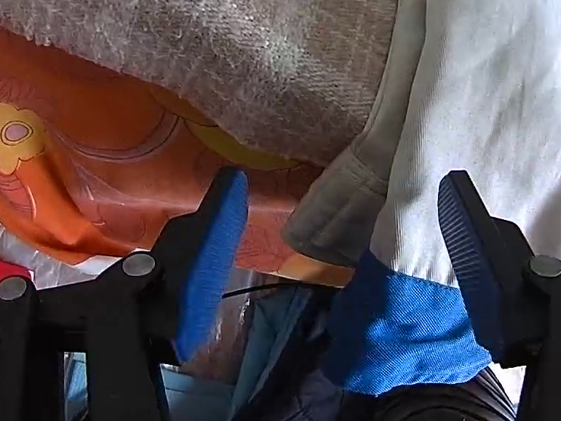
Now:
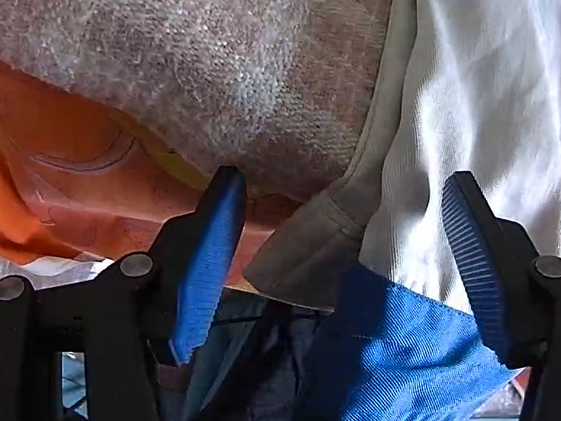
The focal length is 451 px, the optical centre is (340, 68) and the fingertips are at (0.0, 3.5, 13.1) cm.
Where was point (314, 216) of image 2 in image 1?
[339, 172]
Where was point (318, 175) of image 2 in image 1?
[339, 132]
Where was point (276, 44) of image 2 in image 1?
[296, 17]
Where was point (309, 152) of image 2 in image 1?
[330, 109]
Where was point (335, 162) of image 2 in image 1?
[354, 117]
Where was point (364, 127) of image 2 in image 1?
[379, 87]
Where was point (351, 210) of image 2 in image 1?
[372, 165]
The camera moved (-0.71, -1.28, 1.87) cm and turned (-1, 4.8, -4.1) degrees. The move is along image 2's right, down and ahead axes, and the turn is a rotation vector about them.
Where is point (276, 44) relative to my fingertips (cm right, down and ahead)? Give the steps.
In image 1: (296, 17)
Lens distortion: small
Corrected for the turn = (296, 17) rotated by (1, -4.8, 4.1) degrees = (261, 4)
Shift in y = 4 − 44 = -40 px
Pixels from centre = 4 − 68 = -64 px
Depth = (focal length × move down − pixels from centre × move ahead) ÷ shift = (451 × (-1.28) − (-64) × 1.87) ÷ (-40) = (-577.28 − (-119.68)) ÷ (-40) = -457.6 ÷ (-40) = 11.4 cm
Right of the camera = (x − centre x) × depth ÷ focal length = (276 − 340) × 11.4 ÷ 451 = -1.6 cm
Down from the camera = (y − centre y) × depth ÷ focal length = (44 − 68) × 11.4 ÷ 451 = -0.6 cm
From the fingertips = (right, down, depth) − fingertips = (-1.6, -0.6, 11.4) − (0.0, 3.5, 13.1) = (-1.6, -4.1, -1.7) cm
Between the fingers? no
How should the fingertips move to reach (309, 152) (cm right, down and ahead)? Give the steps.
In image 1: (330, 109)
Lens distortion: small
Corrected for the turn = (330, 109) rotated by (1, -4.8, 4.1) degrees = (289, 99)
Shift in y = 99 − 152 = -53 px
Pixels from centre = 99 − 68 = 31 px
Depth = (focal length × move down − pixels from centre × move ahead) ÷ shift = (451 × (-1.28) − 31 × 1.87) ÷ (-53) = (-577.28 − 57.97) ÷ (-53) = -635.25 ÷ (-53) = 12.0 cm
Right of the camera = (x − centre x) × depth ÷ focal length = (309 − 340) × 12.0 ÷ 451 = -0.8 cm
Down from the camera = (y − centre y) × depth ÷ focal length = (152 − 68) × 12.0 ÷ 451 = 2.2 cm
From the fingertips = (right, down, depth) − fingertips = (-0.8, 2.2, 12.0) − (0.0, 3.5, 13.1) = (-0.8, -1.3, -1.1) cm
Between the fingers? maybe
